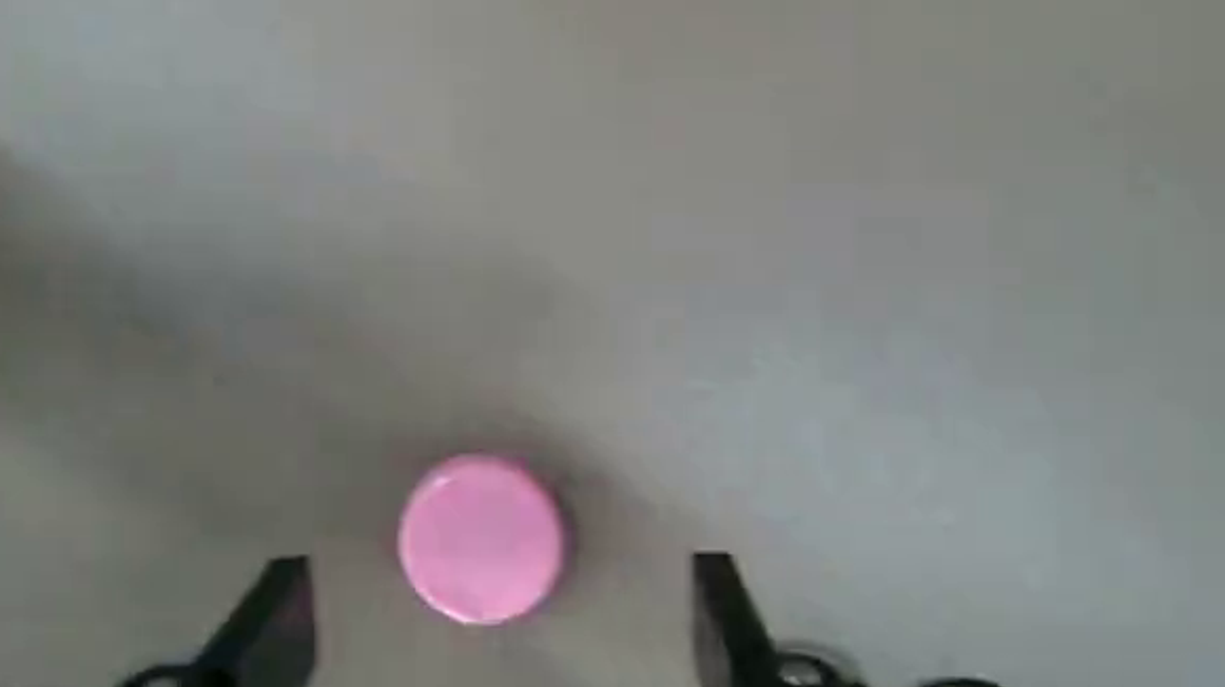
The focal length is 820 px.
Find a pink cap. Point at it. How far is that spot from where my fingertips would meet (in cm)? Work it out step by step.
Where the fingertips would meet: pixel (508, 574), depth: about 15.6 cm
Pink cap: pixel (483, 538), depth: about 20.6 cm
Forward = object depth - fingertip depth = 20.6 - 15.6 = 5.0 cm
Right of the fingertips: about -0.9 cm
Down from the fingertips: about 0.9 cm
Straight-line distance = sqrt(forward^2 + right^2 + down^2) = sqrt(5.0^2 + (-0.9)^2 + 0.9^2) = 5.2 cm
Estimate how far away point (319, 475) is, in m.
0.220
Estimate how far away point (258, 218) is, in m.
0.225
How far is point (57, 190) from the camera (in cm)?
22.6
